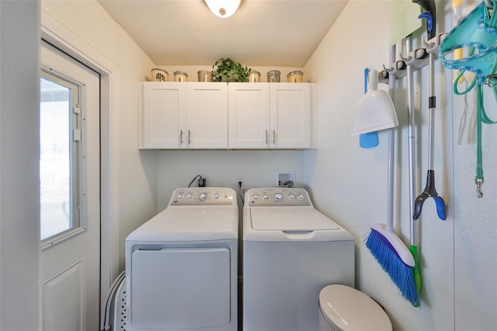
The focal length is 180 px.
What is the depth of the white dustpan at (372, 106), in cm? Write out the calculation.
Edges: (375, 69), (375, 131)
True size ≈ 28.7 cm
Apparent size = 131 - 69 = 62 px
Distance = focal length · true size / apparent size = 180 · 28.7 / 62 = 83.3 cm
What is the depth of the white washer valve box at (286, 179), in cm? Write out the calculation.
Edges: (277, 179), (294, 179)
True size ≈ 19.6 cm
Apparent size = 294 - 277 = 17 px
Distance = focal length · true size / apparent size = 180 · 19.6 / 17 = 207.5 cm
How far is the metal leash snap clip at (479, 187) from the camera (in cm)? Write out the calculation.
Edges: (479, 178), (479, 198)
True size ≈ 5.8 cm
Apparent size = 198 - 178 = 20 px
Distance = focal length · true size / apparent size = 180 · 5.8 / 20 = 52.2 cm
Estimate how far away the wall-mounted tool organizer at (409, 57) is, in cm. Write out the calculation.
Edges: (378, 75), (445, 35)
True size ≈ 31.0 cm
Apparent size = √((445 - 378)² + (75 - 35)²) = 78 px
Distance = focal length · true size / apparent size = 180 · 31.0 / 78 = 71.5 cm
